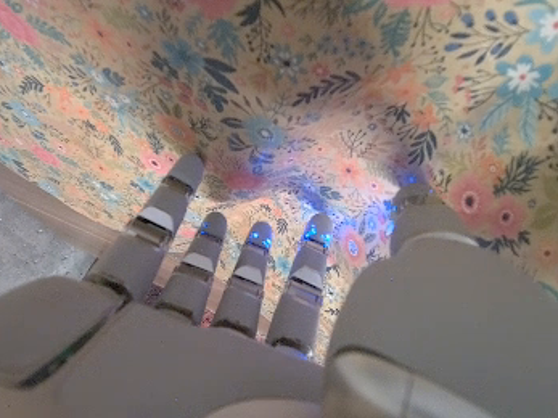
I'm trying to figure out how much farther back pixel [10, 232] is than pixel [447, 81]. Any idea? No need to be exact.
503 mm
I'm trying to figure out how much farther back pixel [4, 204] is than pixel [499, 81]. Any idea? No need to be exact.
484 mm
What depth does the camera see pixel [478, 86] at? No need to be exact.
96 mm
Taking 64 mm as the threshold, is pixel [488, 81] beyond it from the camera? Return a boolean.
true
How far does the camera sit from pixel [375, 47]? No need to be exact.
98 mm
